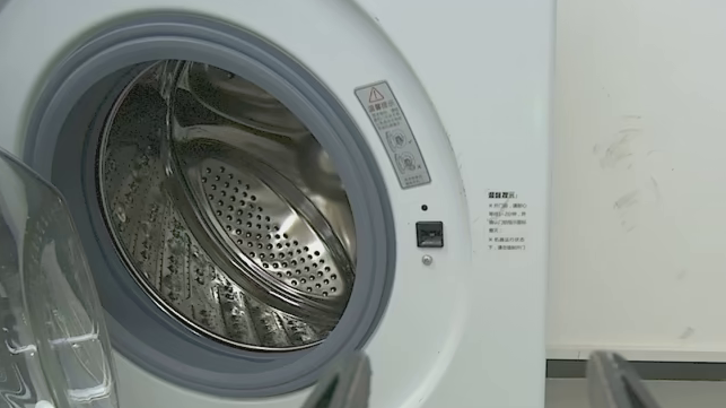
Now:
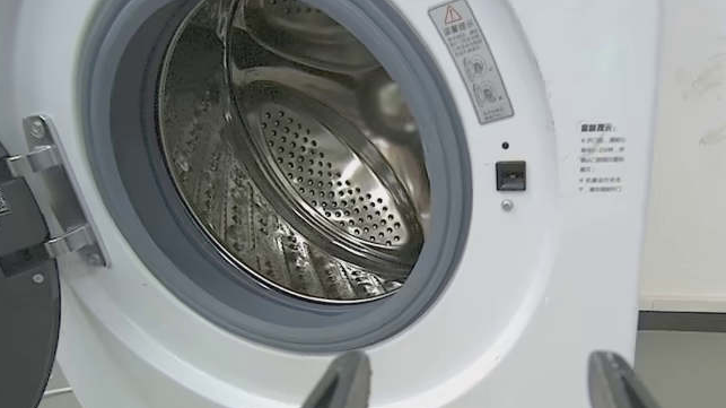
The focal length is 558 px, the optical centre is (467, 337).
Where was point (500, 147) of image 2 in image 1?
[420, 209]
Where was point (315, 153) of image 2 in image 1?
[254, 207]
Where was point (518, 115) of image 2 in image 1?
[435, 182]
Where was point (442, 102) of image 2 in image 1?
[367, 168]
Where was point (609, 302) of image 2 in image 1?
[518, 349]
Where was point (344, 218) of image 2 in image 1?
[282, 269]
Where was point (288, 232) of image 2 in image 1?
[225, 282]
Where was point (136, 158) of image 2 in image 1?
[73, 210]
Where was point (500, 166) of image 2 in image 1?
[420, 225]
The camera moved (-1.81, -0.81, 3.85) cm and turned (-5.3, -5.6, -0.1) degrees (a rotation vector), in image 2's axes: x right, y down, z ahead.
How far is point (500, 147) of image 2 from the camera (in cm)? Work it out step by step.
In image 1: (420, 209)
Lens distortion: small
With the camera's turn undone = (420, 209) rotated by (5.3, 5.6, 0.1) degrees = (474, 154)
Shift in x = 474 - 500 = -26 px
Pixels from centre = 474 - 467 = 7 px
Depth = (focal length * move right - pixels from centre * move ahead) / shift = (558 * (-1.81) - 7 * 3.85) / (-26) = (-1009.98 - 26.95) / (-26) = -1036.93 / (-26) = 39.9 cm
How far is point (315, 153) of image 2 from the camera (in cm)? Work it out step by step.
In image 1: (254, 207)
Lens distortion: small
With the camera's turn undone = (254, 207) rotated by (5.3, 5.6, 0.1) degrees = (310, 156)
Shift in x = 310 - 315 = -5 px, too small to triangulate
Depth ≈ 83.1 cm
